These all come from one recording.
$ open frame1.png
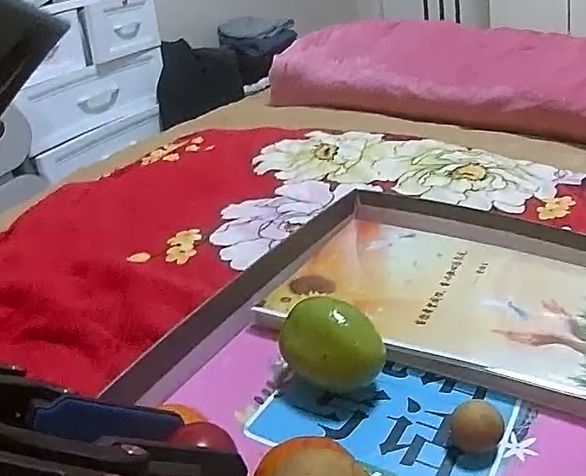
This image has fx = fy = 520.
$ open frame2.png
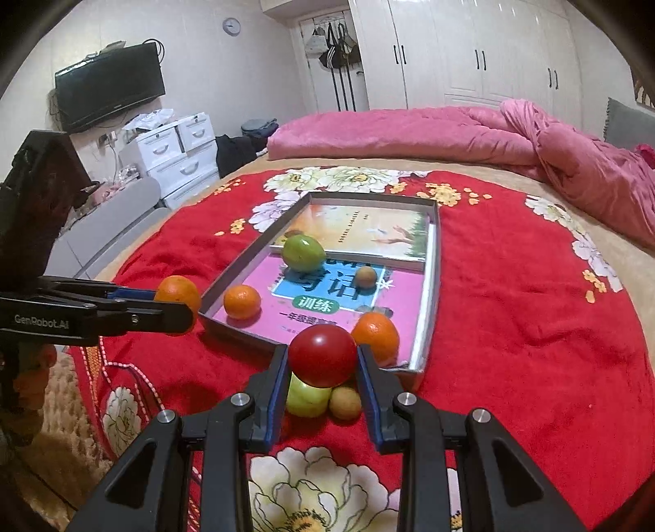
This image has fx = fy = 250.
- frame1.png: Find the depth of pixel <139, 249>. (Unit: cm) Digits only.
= 40.0
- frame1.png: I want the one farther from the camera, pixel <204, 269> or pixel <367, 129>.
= pixel <367, 129>
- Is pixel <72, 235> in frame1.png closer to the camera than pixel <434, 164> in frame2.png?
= Yes
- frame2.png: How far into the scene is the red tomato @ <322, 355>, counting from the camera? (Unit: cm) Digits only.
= 10.1
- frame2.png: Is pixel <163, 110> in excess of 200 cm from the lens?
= No
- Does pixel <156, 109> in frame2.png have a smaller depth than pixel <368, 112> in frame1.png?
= No
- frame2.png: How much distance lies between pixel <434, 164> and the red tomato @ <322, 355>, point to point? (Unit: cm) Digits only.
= 67.8
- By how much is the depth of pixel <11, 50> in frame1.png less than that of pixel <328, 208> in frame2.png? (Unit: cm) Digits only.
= 32.8
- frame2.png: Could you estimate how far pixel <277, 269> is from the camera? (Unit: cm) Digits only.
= 31.3
